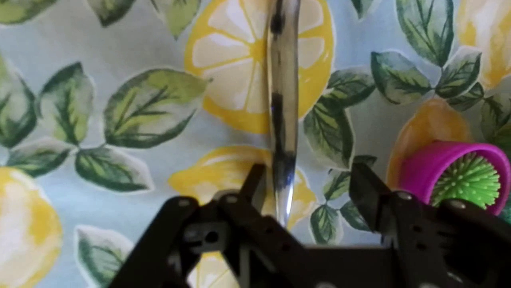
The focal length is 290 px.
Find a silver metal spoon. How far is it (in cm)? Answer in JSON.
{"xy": [284, 100], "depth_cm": 15.5}
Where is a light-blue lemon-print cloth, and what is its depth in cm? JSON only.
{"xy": [159, 43], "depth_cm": 13.5}
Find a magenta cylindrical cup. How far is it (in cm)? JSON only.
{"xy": [421, 168], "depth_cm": 16.5}
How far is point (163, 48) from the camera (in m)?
0.135
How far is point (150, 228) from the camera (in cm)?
10.2
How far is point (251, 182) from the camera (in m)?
0.146
